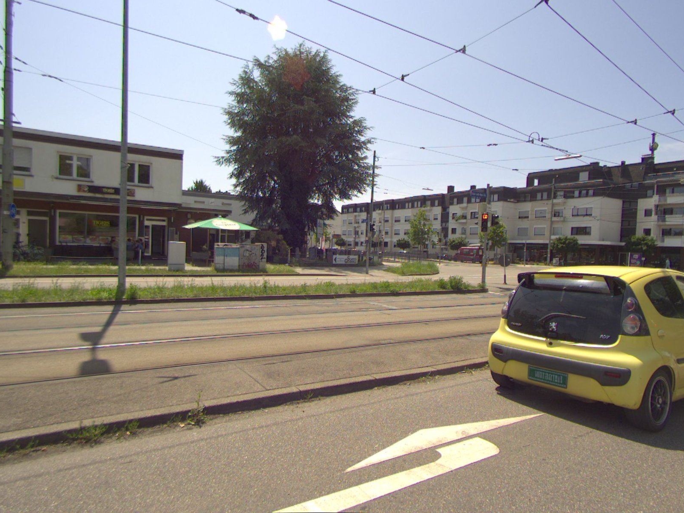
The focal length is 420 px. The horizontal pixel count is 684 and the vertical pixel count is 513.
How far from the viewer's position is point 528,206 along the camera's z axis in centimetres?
7255

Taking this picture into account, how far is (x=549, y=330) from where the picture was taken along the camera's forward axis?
442 centimetres

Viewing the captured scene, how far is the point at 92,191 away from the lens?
78.2ft

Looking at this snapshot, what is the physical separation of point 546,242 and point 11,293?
216ft

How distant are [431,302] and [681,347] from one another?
776 cm

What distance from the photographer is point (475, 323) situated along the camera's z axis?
29.3ft

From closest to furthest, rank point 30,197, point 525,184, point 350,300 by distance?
point 350,300
point 30,197
point 525,184

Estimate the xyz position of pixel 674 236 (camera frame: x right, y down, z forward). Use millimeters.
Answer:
(45304, -2642, 59689)

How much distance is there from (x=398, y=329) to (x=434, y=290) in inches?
303

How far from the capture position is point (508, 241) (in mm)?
74470

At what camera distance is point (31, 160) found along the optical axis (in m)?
22.2

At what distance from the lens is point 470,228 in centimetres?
7806

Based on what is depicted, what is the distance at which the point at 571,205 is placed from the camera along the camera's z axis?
67.1 m

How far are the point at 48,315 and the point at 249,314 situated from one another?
12.2 feet

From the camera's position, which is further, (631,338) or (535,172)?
(535,172)

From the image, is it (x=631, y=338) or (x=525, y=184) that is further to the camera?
(x=525, y=184)

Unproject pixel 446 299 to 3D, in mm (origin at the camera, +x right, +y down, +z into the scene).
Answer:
(3146, 1247, 12839)

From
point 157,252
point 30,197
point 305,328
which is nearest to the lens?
point 305,328

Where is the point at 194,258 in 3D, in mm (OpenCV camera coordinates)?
(-9686, 113, 27187)

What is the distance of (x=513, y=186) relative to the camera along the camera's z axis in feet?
247

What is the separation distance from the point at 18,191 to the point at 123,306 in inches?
738

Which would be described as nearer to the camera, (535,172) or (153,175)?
(153,175)

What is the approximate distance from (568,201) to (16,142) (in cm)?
6971
